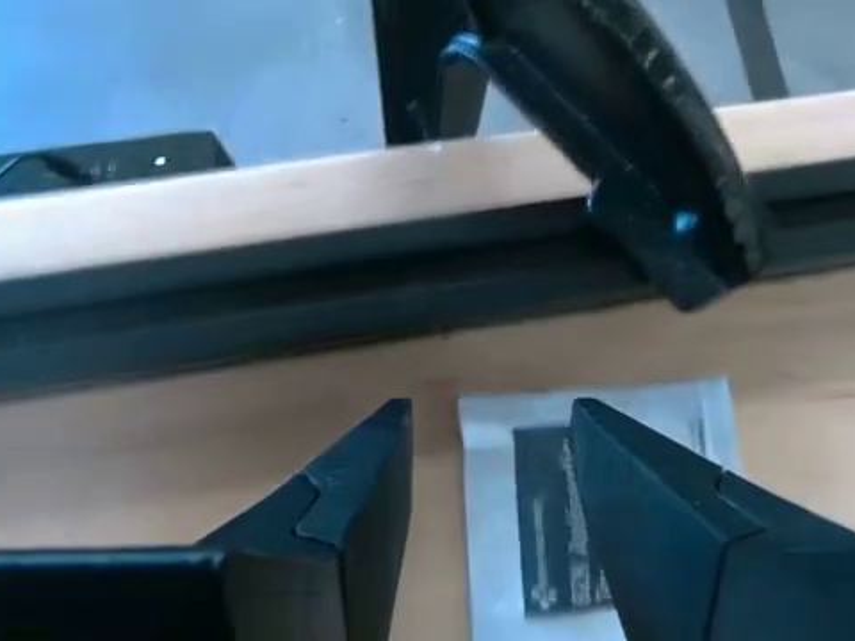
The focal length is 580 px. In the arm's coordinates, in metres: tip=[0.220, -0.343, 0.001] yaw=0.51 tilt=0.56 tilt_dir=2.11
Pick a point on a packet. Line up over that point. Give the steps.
Packet: pixel (544, 508)
Where the gripper would land: (496, 420)
Offset right in the image ≈ 0.010 m
Offset up in the image ≈ -0.017 m
Image right, in the arm's axes = (cos(yaw), sin(yaw)) = (cos(0.51), sin(0.51)) = (0.873, 0.488)
Image up, in the arm's axes = (-sin(yaw), cos(yaw)) = (-0.488, 0.873)
Move = offset right × image right + offset up × image up = 0.010 × (0.873, 0.488) + (-0.017) × (-0.488, 0.873) = (0.017, -0.010) m
Goal = tip + move = (0.220, -0.343) + (0.017, -0.010) = (0.237, -0.353) m
Length of the move = √(0.017² + (-0.010)²) = 0.01972 m
Lined up before moving (within 0.02 m)? 0.01972 < 0.02, so yes
